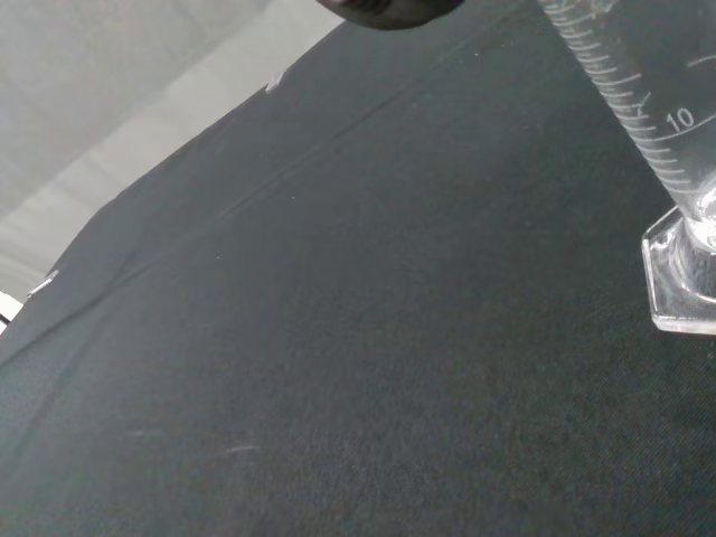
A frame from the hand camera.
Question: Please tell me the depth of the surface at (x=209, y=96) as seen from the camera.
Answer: about 178.6 cm

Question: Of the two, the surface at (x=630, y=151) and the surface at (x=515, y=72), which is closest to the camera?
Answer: the surface at (x=630, y=151)

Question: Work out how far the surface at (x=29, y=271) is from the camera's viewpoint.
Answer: about 215.9 cm

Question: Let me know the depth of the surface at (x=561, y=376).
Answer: about 18.5 cm

